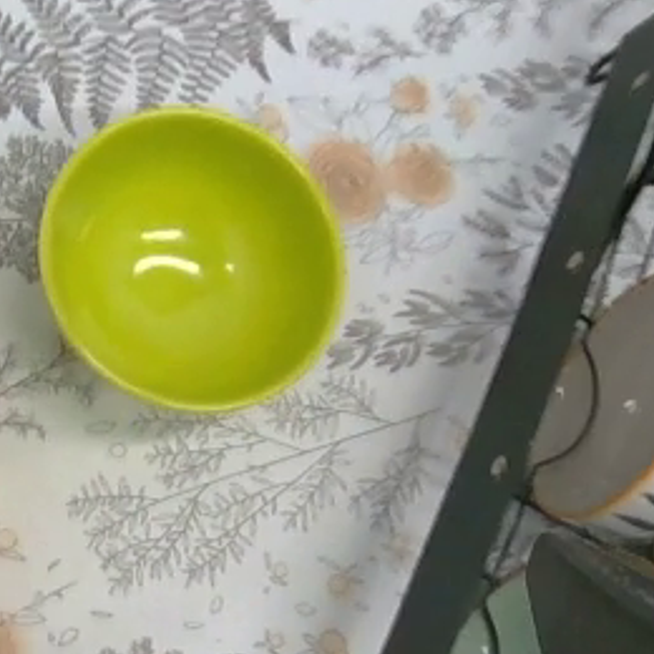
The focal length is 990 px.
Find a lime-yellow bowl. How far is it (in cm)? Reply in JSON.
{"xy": [194, 272], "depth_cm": 38.7}
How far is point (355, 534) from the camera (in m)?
0.417
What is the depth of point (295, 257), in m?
0.377
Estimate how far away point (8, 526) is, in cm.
37.2
